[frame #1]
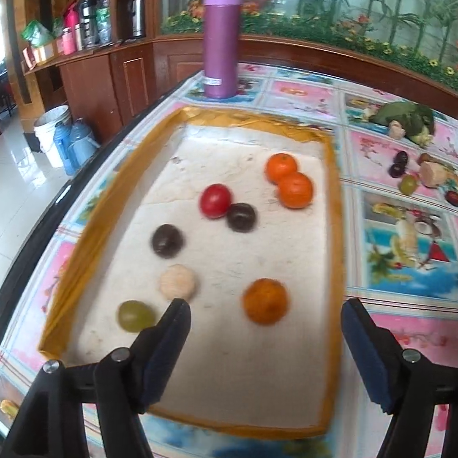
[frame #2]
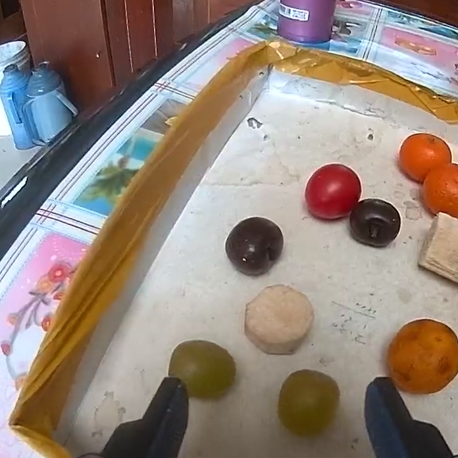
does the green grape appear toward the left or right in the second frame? right
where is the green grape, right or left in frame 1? left
